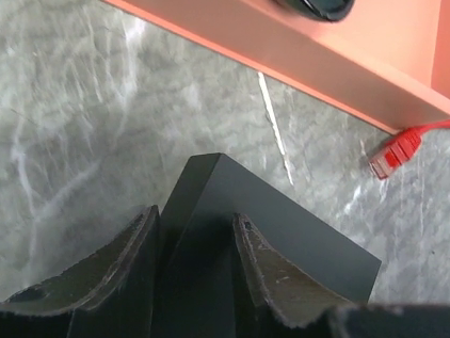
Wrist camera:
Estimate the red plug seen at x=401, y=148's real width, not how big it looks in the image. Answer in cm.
approx. 1.5 cm
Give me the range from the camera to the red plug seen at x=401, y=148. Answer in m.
approx. 0.218 m
